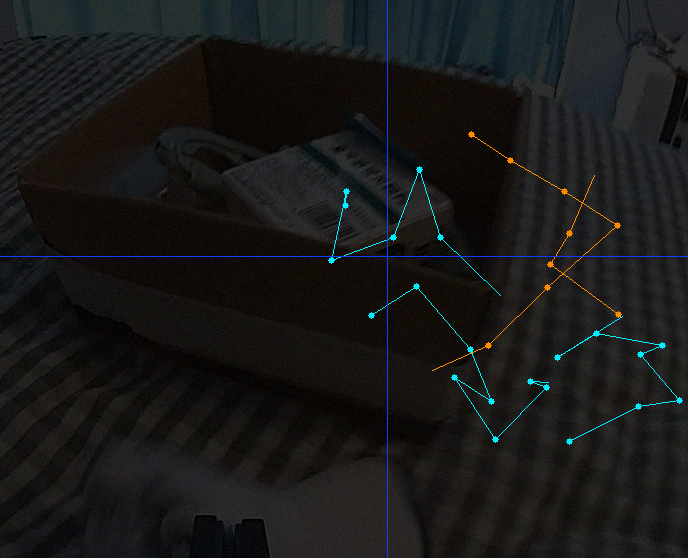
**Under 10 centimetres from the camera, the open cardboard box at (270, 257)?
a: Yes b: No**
b

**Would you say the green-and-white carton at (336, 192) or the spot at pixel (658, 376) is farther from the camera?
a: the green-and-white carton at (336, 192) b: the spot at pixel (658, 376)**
b

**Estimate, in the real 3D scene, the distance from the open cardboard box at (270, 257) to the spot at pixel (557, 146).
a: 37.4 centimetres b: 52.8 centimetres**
a

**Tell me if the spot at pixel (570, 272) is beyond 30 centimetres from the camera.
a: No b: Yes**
b

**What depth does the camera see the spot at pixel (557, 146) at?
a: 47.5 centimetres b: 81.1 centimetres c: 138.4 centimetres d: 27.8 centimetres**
a

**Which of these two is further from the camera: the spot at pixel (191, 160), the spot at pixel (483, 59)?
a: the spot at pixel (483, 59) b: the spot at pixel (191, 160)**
a

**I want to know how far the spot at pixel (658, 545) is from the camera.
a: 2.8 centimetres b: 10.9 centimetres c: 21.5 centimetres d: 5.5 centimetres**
c

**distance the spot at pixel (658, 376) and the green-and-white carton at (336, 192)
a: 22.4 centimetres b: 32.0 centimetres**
a

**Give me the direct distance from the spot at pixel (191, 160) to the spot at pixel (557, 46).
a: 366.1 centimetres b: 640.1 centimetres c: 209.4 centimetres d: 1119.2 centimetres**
c

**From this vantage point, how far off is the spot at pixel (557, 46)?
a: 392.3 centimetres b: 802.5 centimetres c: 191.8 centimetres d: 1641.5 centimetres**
c

